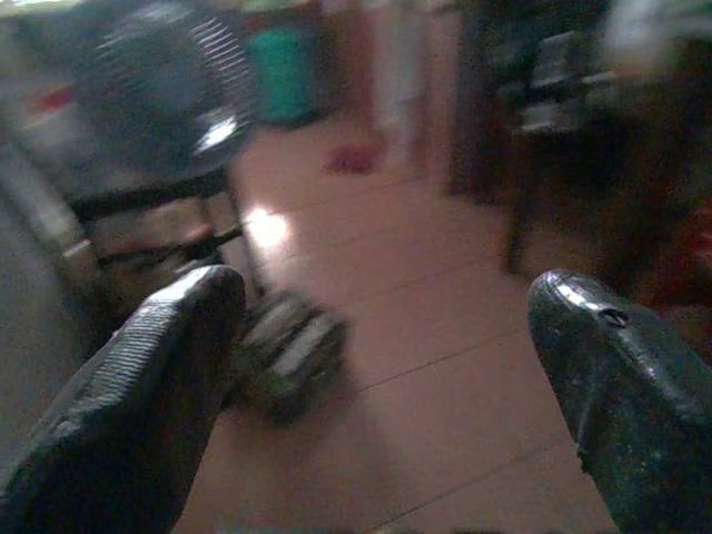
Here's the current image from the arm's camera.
distance from camera to the point at 61,259 - 1023 mm
measured depth of the point at 625,436 - 66 mm
the dark green box near 284,357 distance to camera - 882 mm
